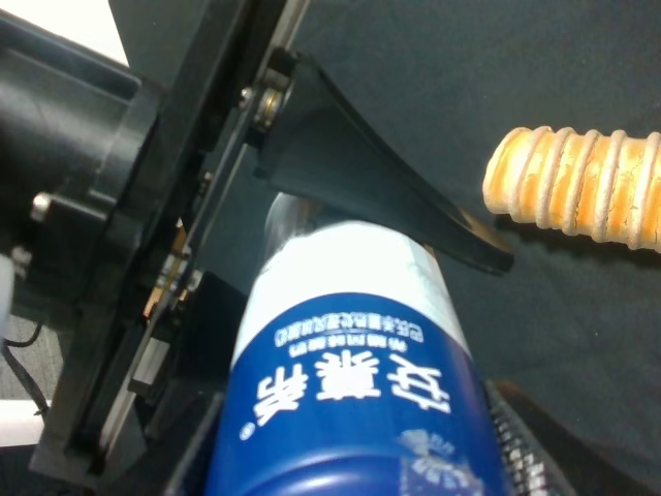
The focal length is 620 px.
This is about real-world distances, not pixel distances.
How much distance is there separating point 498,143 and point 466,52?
75 millimetres

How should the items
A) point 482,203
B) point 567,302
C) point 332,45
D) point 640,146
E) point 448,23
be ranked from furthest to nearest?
point 332,45
point 448,23
point 482,203
point 567,302
point 640,146

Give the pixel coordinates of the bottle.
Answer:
[350,403]

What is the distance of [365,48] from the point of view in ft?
1.594

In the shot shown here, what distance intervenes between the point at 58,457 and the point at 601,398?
29.2cm

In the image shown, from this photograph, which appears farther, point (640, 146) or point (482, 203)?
point (482, 203)

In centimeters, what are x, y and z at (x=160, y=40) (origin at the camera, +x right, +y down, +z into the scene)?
(-15.8, -19.9, 59.0)

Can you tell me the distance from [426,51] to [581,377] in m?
0.251

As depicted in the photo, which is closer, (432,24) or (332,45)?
(432,24)

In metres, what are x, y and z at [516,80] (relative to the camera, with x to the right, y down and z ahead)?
(0.127, -0.116, 0.422)

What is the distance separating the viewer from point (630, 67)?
1.276 feet

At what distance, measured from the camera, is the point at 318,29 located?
0.512m

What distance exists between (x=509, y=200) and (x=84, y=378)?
0.920 ft

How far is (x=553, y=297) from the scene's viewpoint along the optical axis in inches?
14.94

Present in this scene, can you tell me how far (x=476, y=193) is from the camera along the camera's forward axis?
1.368ft

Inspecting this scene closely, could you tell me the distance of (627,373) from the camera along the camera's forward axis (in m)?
0.352

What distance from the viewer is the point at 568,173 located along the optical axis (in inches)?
13.96

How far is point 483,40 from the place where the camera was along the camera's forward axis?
0.439m
